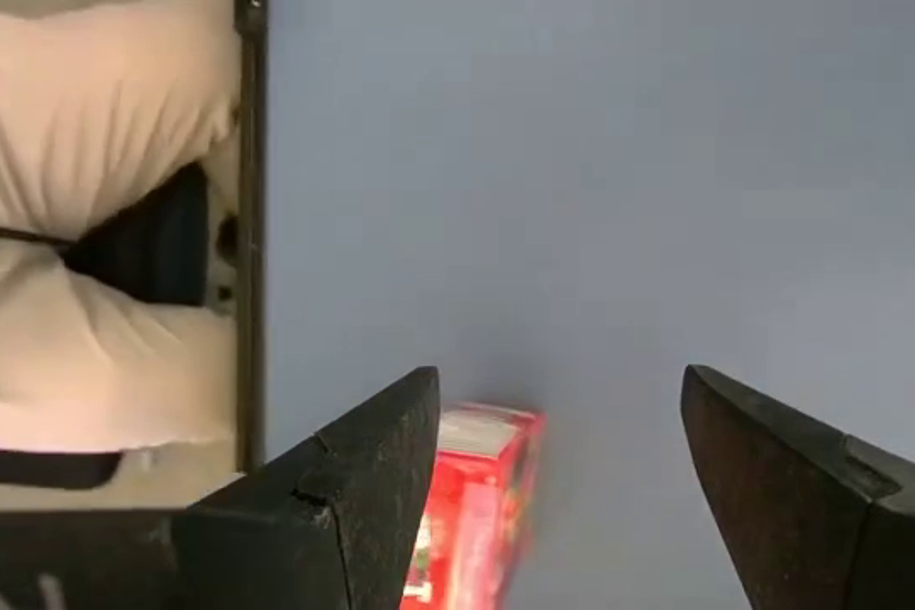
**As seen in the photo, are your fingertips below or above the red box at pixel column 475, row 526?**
Above

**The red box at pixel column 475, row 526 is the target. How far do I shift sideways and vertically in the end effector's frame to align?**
Left by 0.026 metres, down by 0.080 metres

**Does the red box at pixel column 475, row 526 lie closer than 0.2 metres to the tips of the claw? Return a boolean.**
True

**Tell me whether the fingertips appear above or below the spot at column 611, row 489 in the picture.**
Above

